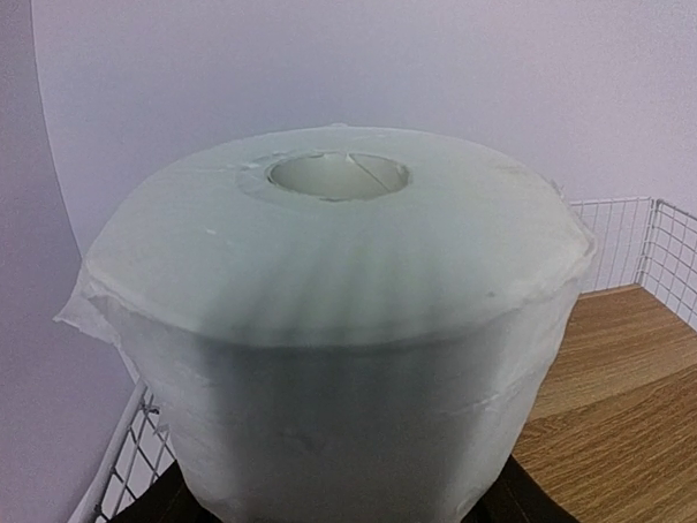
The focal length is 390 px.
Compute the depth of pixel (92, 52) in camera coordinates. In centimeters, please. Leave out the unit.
41.2
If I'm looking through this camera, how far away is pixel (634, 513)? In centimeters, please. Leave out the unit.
10.5
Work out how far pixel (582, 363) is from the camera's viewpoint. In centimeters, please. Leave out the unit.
18.8
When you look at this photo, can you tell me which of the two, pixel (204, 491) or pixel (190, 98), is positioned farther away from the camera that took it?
pixel (190, 98)
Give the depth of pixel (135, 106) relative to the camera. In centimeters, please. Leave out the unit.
44.2
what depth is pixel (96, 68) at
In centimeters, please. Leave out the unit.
42.2
